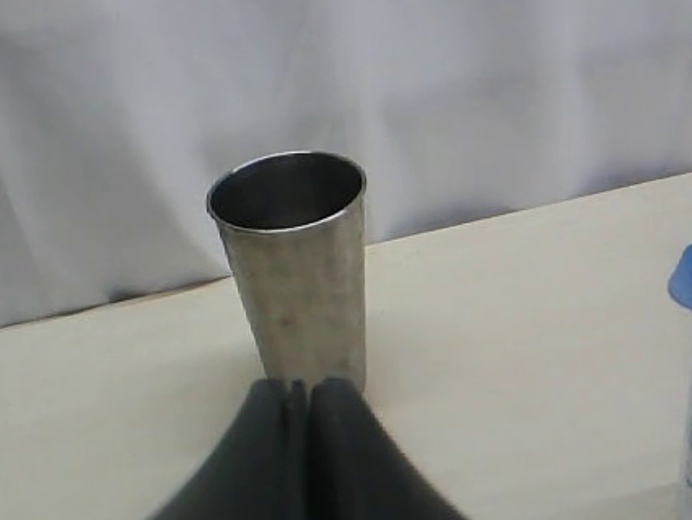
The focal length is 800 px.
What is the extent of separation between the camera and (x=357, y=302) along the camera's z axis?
1.562 feet

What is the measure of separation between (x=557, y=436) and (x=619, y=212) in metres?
0.26

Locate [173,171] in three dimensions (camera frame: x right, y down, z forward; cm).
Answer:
(-12.7, -6.5, 58.5)

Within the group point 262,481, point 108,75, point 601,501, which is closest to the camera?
point 262,481

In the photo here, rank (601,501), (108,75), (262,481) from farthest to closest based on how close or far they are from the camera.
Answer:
(108,75)
(601,501)
(262,481)

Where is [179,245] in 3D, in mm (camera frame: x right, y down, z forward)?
(-130, -11, 621)

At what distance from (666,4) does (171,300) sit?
1.437 feet

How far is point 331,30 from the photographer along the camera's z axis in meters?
0.56

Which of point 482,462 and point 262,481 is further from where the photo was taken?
point 482,462

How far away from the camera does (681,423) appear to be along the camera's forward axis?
472 mm

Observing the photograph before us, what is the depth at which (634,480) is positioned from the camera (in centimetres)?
44.3

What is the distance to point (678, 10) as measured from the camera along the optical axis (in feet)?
2.03

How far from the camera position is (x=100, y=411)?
21.11 inches

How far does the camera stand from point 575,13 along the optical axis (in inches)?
23.53

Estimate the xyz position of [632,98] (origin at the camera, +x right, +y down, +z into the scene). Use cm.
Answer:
(22.7, -12.8, 65.1)

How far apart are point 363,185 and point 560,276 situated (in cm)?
22.0

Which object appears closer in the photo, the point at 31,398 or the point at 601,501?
the point at 601,501

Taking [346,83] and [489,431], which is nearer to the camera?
[489,431]

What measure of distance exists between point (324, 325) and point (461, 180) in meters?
0.24

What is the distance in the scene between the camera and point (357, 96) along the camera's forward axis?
59.2 centimetres

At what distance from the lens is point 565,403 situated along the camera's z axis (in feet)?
1.62

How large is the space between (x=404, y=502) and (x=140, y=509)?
1.376 feet

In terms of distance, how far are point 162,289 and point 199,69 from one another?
0.606ft
